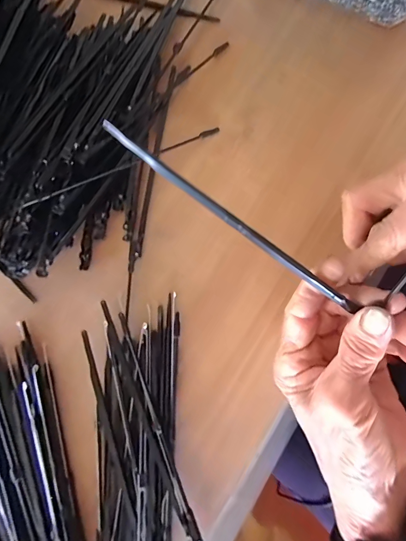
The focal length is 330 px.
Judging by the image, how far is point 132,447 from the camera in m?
0.29

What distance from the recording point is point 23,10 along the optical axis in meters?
0.26

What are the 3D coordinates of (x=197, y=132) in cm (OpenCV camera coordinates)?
(-0.4, -12.8, 28.6)

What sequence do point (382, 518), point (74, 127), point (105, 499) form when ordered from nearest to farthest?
1. point (382, 518)
2. point (74, 127)
3. point (105, 499)

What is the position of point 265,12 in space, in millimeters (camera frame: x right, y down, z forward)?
(59, -252, 275)

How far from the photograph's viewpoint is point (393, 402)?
0.698 ft

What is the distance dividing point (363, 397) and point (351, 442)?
24mm

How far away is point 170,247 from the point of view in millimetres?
291

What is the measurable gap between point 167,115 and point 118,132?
0.15 metres

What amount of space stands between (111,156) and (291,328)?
0.20 m

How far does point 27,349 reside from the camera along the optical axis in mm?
308

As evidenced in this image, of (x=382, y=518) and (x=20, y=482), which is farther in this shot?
(x=20, y=482)

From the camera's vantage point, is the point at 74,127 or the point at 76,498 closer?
the point at 74,127

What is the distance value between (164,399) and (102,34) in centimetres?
32.0

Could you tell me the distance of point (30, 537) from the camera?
29.6 cm

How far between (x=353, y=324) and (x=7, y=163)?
0.922 feet

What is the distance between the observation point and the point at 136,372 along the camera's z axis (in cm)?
28.5

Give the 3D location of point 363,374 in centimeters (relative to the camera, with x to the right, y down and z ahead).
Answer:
(8.9, 5.5, 18.2)

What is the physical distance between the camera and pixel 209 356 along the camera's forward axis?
302mm

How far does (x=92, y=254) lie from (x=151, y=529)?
211 millimetres

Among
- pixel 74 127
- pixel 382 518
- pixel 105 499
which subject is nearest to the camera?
pixel 382 518

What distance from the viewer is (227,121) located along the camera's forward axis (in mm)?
284

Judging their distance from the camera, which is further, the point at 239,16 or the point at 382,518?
the point at 239,16
